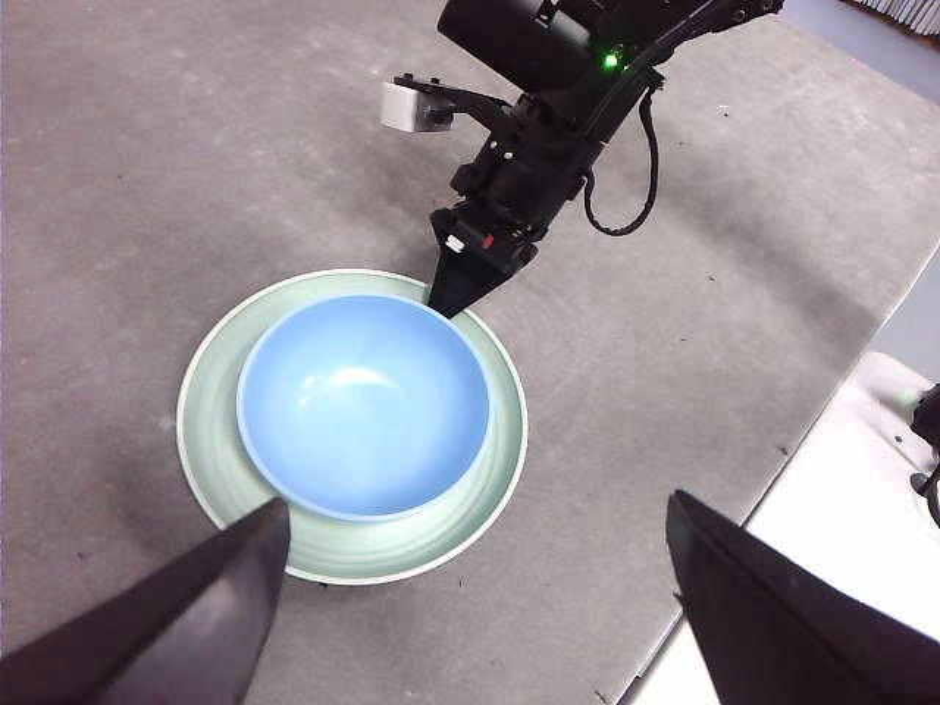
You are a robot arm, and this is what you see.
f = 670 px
TCP approach distance the blue bowl at pixel (x=363, y=403) - 276 mm.
the green plate at pixel (x=341, y=551) sideways correction - Left: 74 mm.
L/R of the blue bowl at pixel (x=363, y=403) w.r.t. gripper - Left.
the green plate at pixel (x=341, y=551) distance along gripper axis - 188 mm.
